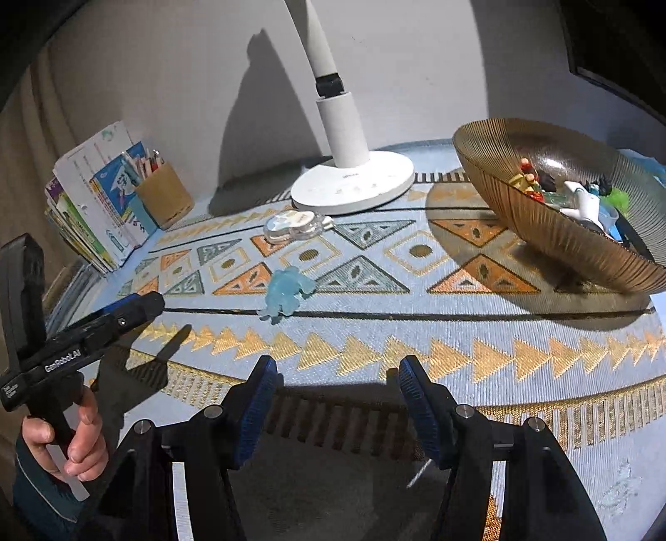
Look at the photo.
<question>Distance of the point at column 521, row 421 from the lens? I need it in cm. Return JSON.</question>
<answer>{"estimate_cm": 9.6}</answer>
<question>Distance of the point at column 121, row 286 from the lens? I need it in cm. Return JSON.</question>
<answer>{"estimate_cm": 35.0}</answer>
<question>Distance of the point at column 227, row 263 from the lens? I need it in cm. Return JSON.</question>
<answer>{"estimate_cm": 26.7}</answer>
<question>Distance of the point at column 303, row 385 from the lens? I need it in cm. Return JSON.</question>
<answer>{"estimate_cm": 15.0}</answer>
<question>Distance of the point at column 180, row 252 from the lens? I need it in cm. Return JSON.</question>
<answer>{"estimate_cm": 33.7}</answer>
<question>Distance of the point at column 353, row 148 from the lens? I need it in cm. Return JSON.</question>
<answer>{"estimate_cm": 28.9}</answer>
